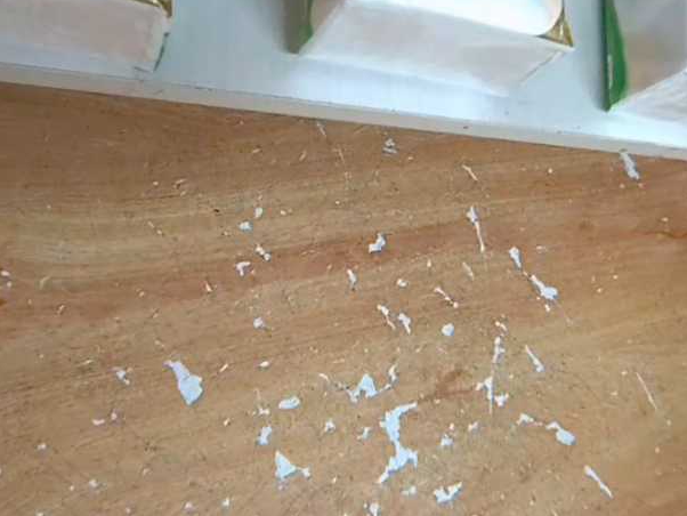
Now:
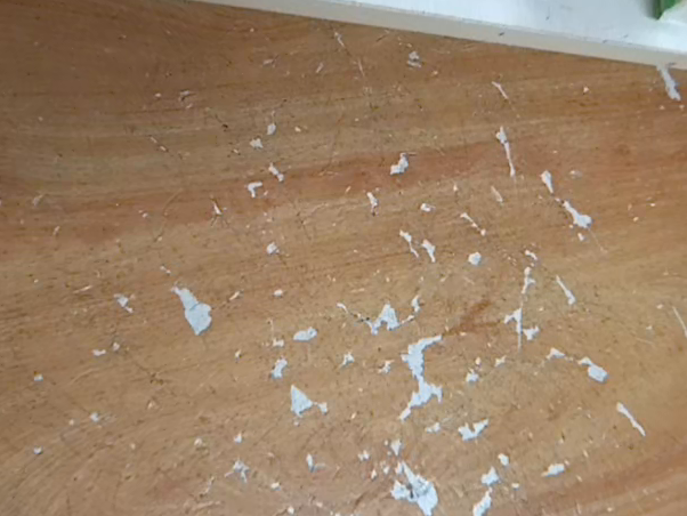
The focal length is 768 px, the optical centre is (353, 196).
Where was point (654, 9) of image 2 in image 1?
[604, 103]
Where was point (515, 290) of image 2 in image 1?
[486, 359]
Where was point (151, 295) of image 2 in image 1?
[146, 367]
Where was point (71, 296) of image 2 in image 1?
[73, 369]
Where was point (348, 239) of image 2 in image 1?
[329, 313]
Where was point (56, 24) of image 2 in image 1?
[64, 121]
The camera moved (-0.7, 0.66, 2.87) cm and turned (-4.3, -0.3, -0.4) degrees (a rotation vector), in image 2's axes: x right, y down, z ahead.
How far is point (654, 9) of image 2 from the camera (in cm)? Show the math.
Same point in image 1: (604, 103)
Lens distortion: small, but non-square pixels can throw off triangulation
Depth: about 30.2 cm
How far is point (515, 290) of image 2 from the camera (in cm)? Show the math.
Same point in image 1: (486, 359)
Lens distortion: small, but non-square pixels can throw off triangulation
Depth: about 33.4 cm
